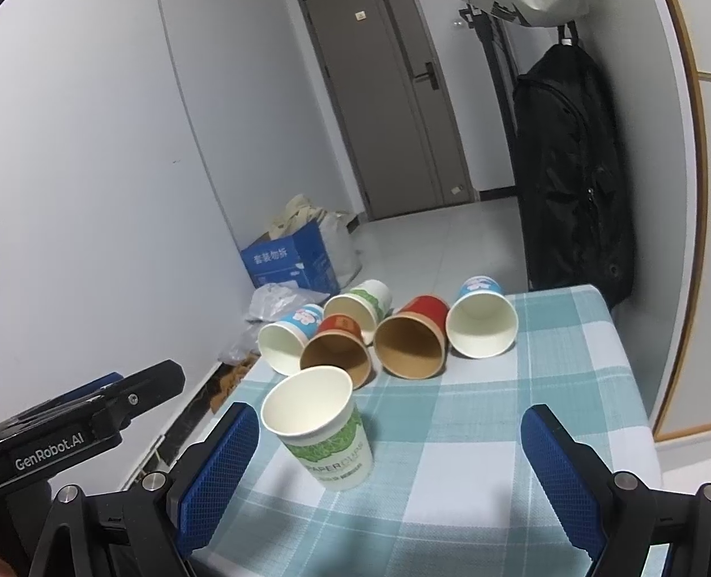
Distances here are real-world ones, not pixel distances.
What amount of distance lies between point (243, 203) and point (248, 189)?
89 millimetres

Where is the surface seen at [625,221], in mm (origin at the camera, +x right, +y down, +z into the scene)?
(382, -104, 383)

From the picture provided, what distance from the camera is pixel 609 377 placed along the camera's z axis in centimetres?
23.0

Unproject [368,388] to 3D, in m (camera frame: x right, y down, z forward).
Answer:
(0.012, 0.101, 0.343)

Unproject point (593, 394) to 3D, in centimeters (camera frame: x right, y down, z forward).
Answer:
(19.1, 8.4, 22.5)

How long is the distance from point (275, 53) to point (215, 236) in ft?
4.543

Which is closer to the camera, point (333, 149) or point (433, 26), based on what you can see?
point (433, 26)

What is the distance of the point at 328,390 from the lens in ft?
0.836

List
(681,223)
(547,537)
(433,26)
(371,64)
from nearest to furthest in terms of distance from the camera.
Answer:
(547,537), (681,223), (433,26), (371,64)

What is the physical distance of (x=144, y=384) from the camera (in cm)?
13.3

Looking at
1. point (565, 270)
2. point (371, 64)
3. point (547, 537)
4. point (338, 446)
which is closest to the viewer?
point (547, 537)

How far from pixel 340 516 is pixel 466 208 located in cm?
231.3

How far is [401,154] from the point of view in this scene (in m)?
2.388

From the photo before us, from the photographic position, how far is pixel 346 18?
1988 mm

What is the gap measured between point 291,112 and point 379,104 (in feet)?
2.184

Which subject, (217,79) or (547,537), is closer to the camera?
(547,537)

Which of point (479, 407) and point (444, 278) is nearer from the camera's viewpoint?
point (479, 407)

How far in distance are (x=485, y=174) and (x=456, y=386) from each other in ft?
7.552

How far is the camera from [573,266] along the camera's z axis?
0.437m

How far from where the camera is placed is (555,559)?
0.427 ft

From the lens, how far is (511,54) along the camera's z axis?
0.998m

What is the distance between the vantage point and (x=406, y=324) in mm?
357

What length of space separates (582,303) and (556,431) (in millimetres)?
325
